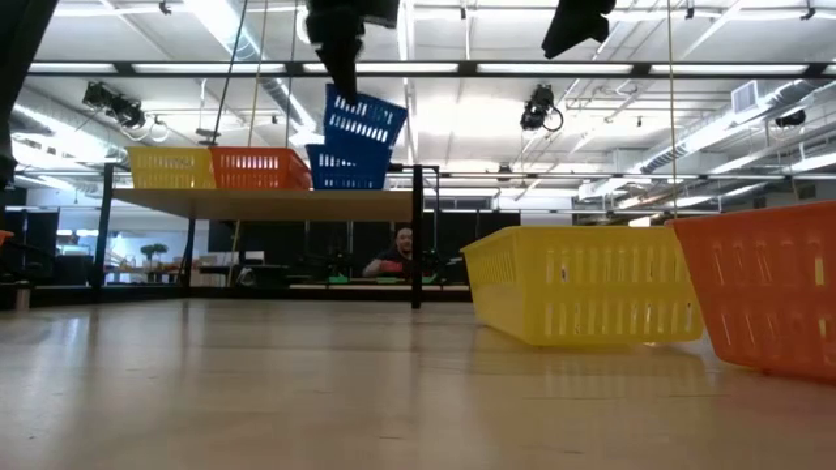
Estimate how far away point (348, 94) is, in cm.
54.6
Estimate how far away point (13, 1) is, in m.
0.39
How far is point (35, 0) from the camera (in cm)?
40.4
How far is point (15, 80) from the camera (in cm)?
41.0
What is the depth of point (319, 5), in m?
0.50
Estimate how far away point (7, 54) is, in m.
0.39
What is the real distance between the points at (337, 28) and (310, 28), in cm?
2.8
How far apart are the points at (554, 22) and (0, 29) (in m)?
0.59
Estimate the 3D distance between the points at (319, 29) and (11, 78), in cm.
29.4
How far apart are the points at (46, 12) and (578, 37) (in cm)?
60.6
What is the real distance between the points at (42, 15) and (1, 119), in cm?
11.0
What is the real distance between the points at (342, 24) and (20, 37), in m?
0.30
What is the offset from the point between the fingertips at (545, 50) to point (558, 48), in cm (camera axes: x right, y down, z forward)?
1.9, -0.4, 0.4
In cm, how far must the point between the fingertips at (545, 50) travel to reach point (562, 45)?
2.6
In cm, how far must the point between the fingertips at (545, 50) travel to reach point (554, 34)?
2.7
